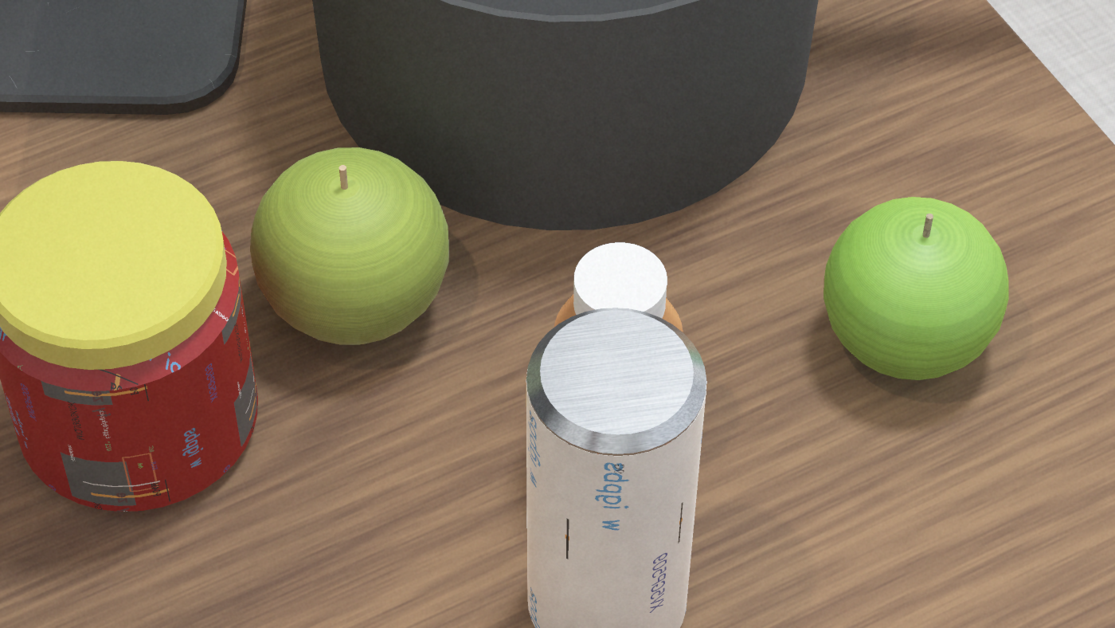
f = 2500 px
Input: Please identify which of the jar seen at <123, 336> and pixel <530, 165> is nearest the camera.
Output: jar seen at <123, 336>
Input: Is distance camera to the can seen at <612, 471> smaller than 0.9 meters? Return a boolean.
Output: True
Input: Pixel <530, 165> is how far from the jar seen at <123, 336> (m)? A rough figure will do. Digits only.
Output: 0.19
Input: From this vantage point, how far off is pixel <532, 0> (m)? A rough figure will do. Digits only.
Output: 1.00
Input: What's the distance to pixel <404, 386> from the camera position (m)? A rough figure will do. Digits only.
Output: 0.89
Input: Estimate the distance between the camera and pixel <123, 476>. In m, please. A rough figure will do. Digits only.
Output: 0.84
Input: depth of pixel <36, 544>
In m, please. A rough figure will do. Digits only.
Output: 0.85
Input: How distant is the can seen at <612, 471> from pixel <123, 476> (m)? A rough figure will do. Digits only.
Output: 0.20
